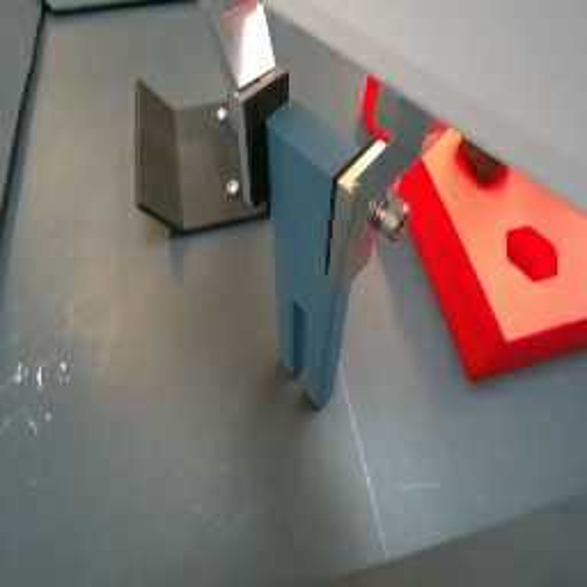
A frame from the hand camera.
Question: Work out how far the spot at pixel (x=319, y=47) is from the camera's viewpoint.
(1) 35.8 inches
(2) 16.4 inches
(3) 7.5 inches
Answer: (2)

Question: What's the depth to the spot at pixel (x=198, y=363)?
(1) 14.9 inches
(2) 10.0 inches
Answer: (2)

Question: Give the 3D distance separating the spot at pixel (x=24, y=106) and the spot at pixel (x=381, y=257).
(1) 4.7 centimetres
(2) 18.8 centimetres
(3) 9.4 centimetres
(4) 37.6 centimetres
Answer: (4)

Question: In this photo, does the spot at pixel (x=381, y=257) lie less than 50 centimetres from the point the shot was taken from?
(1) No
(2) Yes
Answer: (2)

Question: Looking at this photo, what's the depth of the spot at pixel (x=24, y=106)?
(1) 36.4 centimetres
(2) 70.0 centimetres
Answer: (1)

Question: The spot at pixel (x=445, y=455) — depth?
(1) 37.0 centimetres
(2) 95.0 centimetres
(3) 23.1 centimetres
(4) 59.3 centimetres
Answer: (3)

